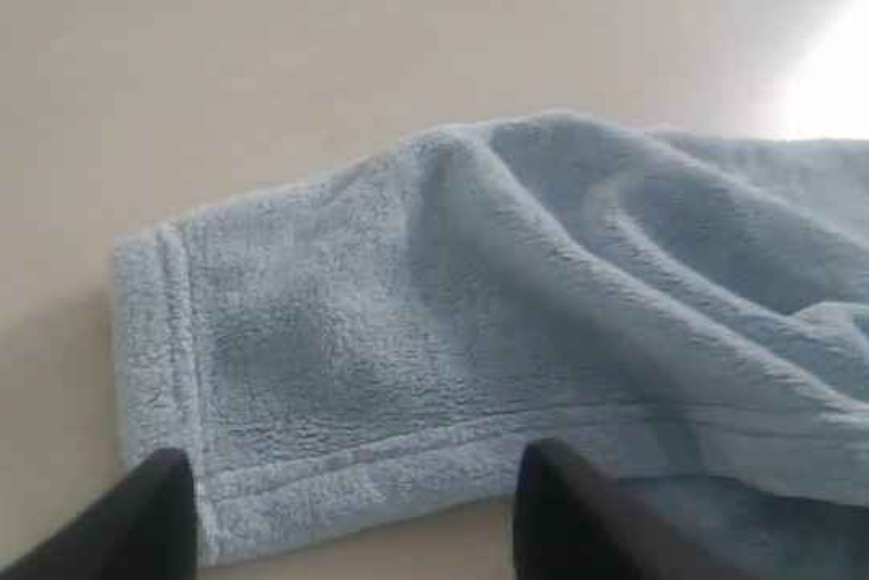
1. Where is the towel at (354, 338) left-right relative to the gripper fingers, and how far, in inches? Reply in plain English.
Around 0.1 inches to the left.
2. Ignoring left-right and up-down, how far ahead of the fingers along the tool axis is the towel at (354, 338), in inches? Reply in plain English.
4.9 inches forward.
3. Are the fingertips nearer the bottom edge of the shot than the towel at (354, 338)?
Yes.
